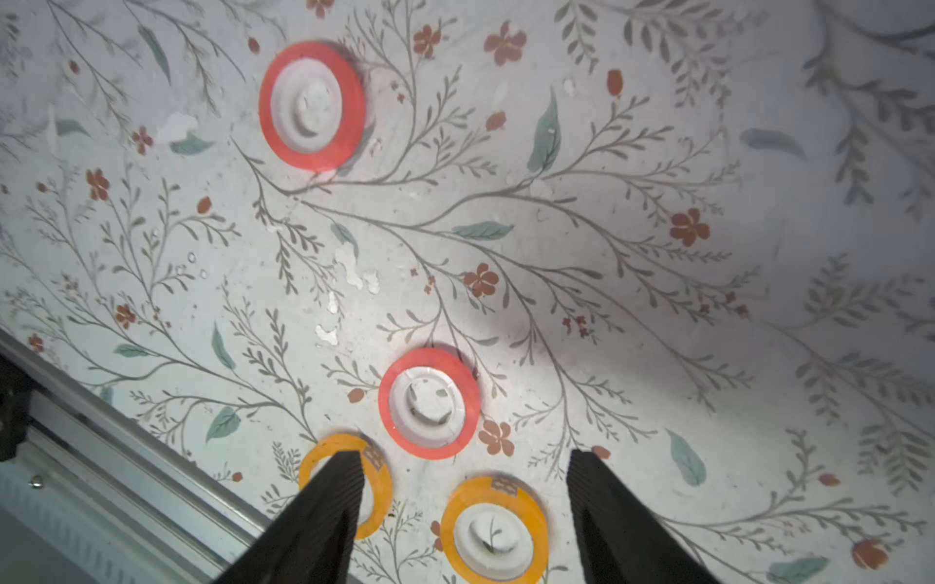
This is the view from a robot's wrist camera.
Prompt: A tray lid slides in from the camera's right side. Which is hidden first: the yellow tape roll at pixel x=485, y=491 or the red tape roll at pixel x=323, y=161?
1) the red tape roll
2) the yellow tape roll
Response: 2

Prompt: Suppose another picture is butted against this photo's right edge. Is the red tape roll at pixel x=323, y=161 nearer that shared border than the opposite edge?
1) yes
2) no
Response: 2

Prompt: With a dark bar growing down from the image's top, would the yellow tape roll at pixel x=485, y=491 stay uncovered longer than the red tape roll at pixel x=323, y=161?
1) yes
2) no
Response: 1

